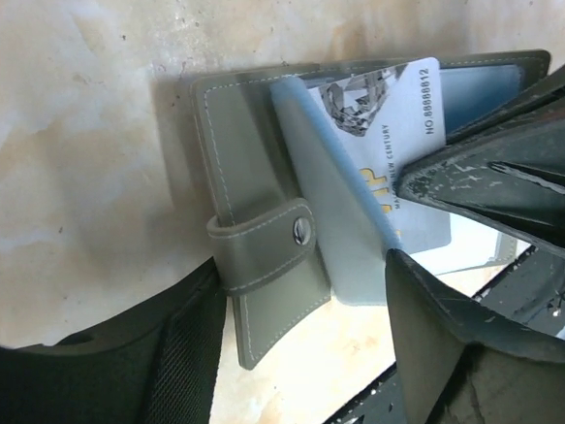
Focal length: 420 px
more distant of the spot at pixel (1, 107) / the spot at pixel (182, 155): The spot at pixel (182, 155).
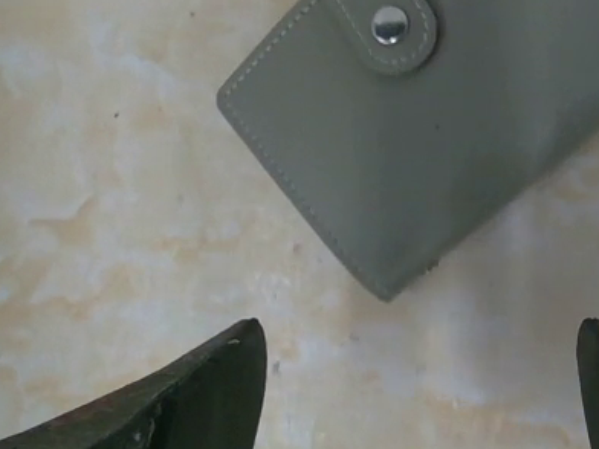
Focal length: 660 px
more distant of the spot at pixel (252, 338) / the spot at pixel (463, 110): The spot at pixel (463, 110).
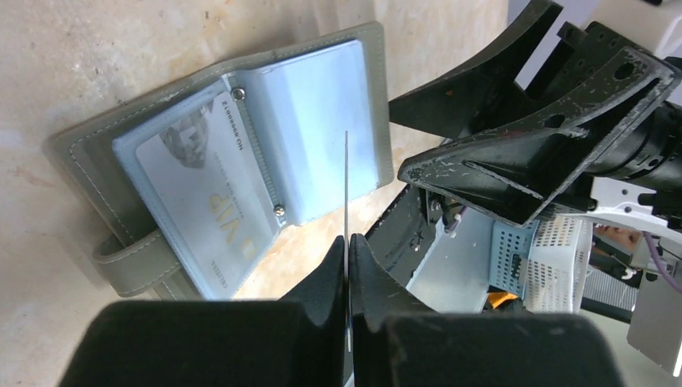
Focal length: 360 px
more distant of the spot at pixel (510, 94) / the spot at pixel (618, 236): The spot at pixel (618, 236).
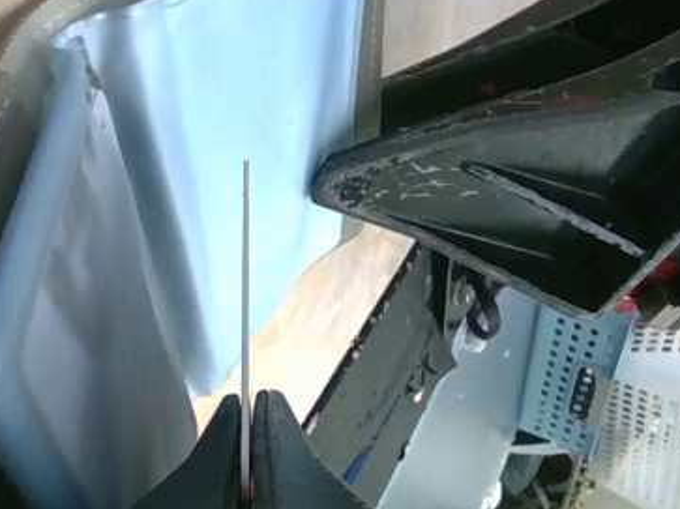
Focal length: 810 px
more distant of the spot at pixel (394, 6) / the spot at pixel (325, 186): The spot at pixel (394, 6).
